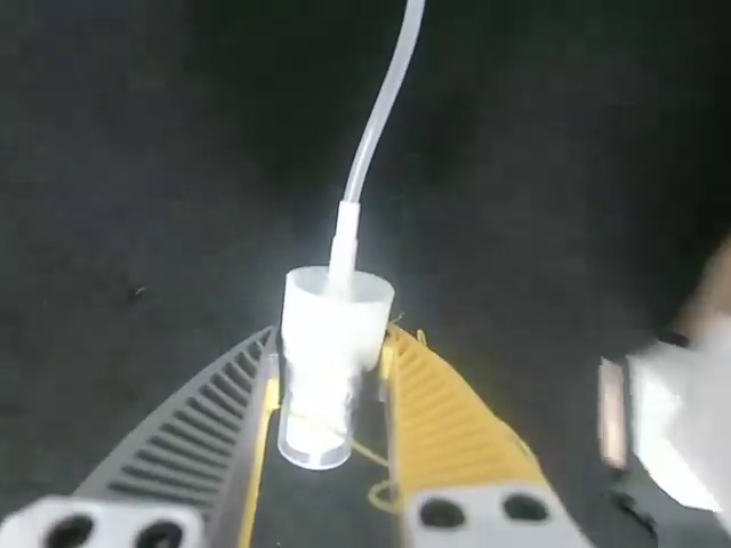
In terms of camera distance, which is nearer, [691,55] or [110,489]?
[110,489]

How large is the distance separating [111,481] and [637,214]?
147 millimetres

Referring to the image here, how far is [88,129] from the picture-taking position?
0.550ft

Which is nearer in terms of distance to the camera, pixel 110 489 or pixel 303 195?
pixel 110 489

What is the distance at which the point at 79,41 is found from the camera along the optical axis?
15.6 cm

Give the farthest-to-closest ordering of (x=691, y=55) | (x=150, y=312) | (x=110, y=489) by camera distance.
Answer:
1. (x=150, y=312)
2. (x=691, y=55)
3. (x=110, y=489)

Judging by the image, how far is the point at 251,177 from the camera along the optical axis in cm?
16.5

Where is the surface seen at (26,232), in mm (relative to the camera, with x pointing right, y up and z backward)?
(-121, 16, -185)

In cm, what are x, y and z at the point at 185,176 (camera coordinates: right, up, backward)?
(-5.9, 3.3, -16.8)

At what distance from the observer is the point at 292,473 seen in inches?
8.41

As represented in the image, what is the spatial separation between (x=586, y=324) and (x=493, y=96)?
0.078m

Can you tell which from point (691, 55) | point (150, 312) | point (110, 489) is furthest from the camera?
point (150, 312)

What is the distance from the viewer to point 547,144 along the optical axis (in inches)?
5.79

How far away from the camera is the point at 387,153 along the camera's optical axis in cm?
15.5

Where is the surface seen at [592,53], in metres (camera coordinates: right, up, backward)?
(0.060, 0.059, -0.137)

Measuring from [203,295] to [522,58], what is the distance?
0.420ft

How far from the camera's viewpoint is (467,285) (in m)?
0.168

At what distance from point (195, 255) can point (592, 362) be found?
0.455 feet

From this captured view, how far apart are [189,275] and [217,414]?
9.4 cm

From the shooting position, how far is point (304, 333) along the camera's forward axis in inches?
4.74

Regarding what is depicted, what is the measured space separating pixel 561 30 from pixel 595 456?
0.464 ft

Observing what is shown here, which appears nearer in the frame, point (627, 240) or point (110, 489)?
point (110, 489)

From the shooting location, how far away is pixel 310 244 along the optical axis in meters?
0.171
